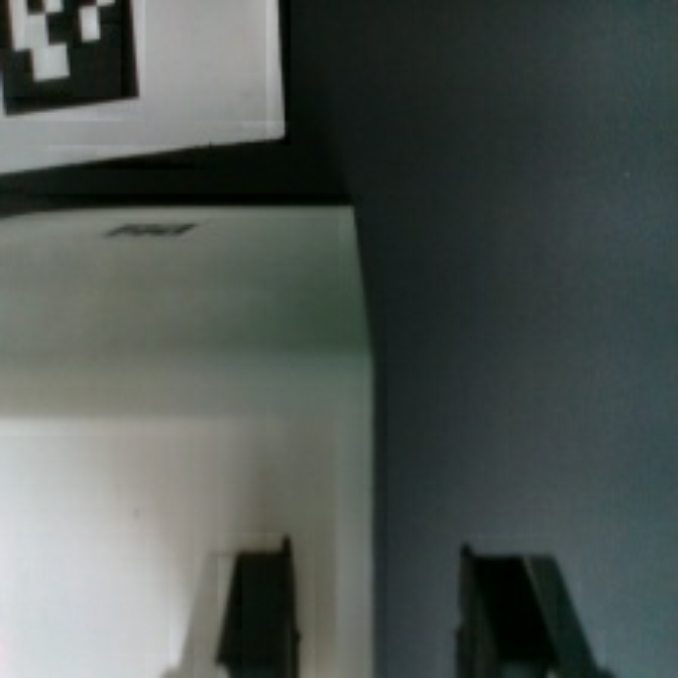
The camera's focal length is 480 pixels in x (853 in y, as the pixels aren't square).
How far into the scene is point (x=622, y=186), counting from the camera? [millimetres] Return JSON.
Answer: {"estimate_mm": 173}
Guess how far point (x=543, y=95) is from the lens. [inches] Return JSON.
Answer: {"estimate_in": 6.6}
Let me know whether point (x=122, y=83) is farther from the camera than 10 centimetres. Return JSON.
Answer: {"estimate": true}
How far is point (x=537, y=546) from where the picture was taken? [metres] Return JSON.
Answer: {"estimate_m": 0.189}
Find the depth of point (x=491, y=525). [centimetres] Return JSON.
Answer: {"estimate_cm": 18.8}
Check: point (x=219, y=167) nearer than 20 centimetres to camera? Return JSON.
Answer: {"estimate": true}
